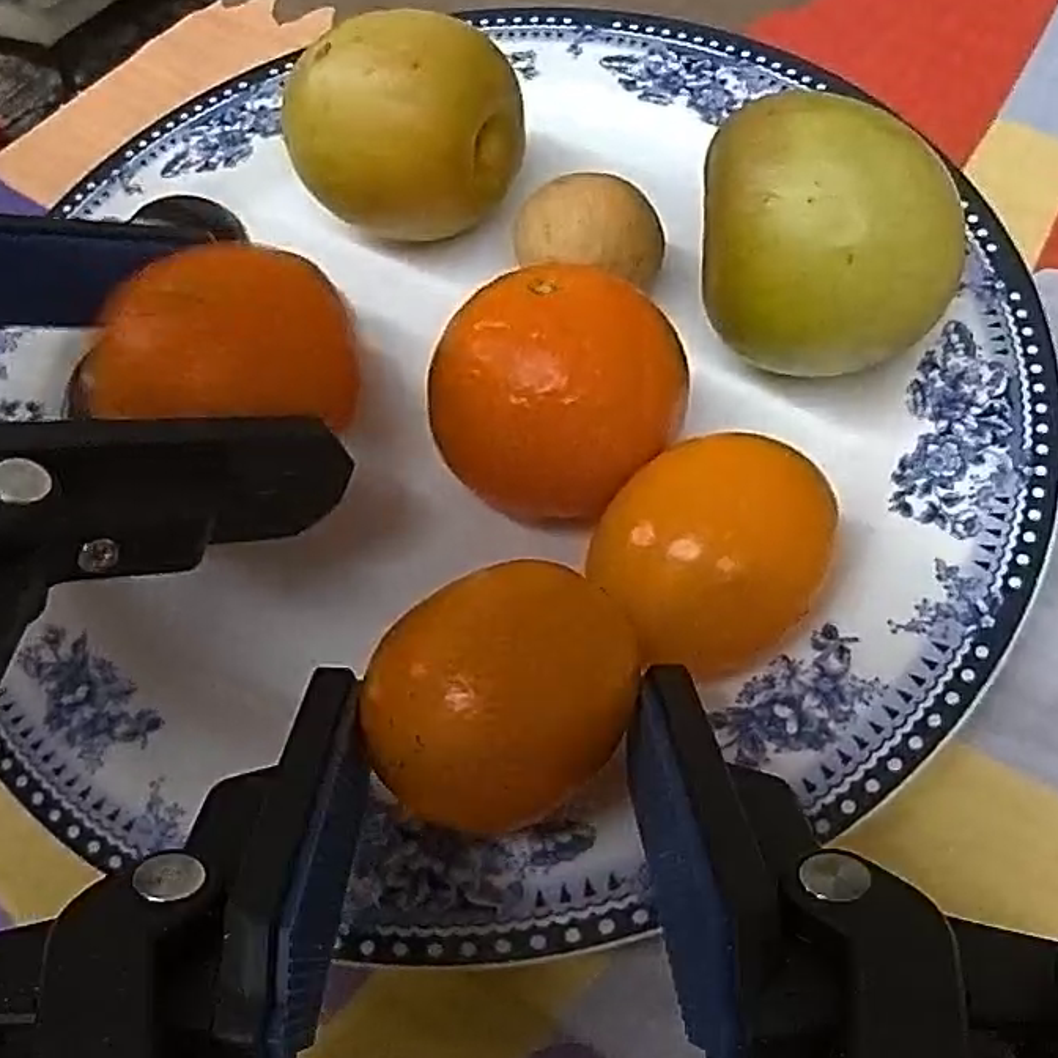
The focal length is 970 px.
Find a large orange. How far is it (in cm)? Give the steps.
Pixel: (233, 332)
Endpoints: (99, 326), (354, 341)
Span in the image = √((354 − 99)² + (341 − 326)²) = 255 px
Actual span ≈ 3.8 cm
Depth = focal length × actual span / span in the image = 970 × 3.8 / 255 = 14.5 cm
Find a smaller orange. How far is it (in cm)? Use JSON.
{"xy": [501, 688], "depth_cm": 10.3}
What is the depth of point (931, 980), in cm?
6.2
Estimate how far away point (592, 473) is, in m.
0.138
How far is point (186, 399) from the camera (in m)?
0.129
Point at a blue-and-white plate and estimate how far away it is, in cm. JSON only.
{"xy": [986, 375], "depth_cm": 15.3}
